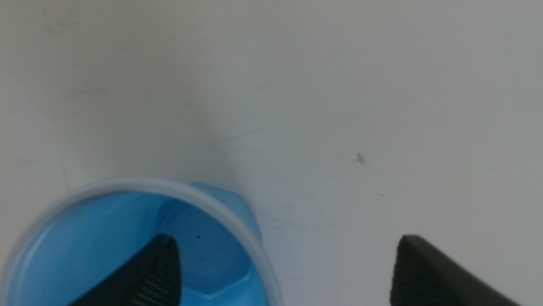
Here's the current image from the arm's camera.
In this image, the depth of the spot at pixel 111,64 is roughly eighteen centimetres.
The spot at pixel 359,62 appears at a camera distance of eighteen centimetres.
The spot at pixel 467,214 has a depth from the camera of eighteen centimetres.
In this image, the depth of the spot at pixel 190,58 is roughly eighteen centimetres.
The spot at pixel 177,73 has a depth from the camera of eighteen centimetres.
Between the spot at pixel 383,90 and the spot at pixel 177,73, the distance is nine centimetres.
